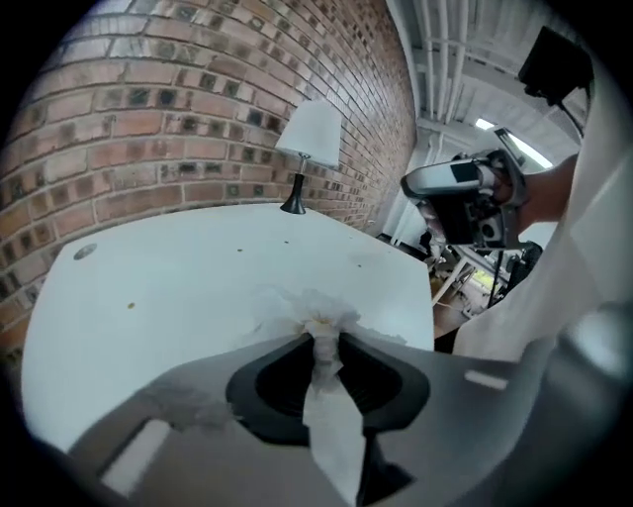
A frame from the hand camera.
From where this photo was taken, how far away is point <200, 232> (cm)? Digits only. 26.1
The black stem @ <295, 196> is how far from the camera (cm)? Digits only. 51.5
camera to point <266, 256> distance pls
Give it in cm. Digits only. 25.4
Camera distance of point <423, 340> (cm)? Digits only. 17.7
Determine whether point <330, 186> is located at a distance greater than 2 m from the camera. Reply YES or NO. NO.
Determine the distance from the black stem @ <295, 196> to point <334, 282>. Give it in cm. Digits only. 39.6
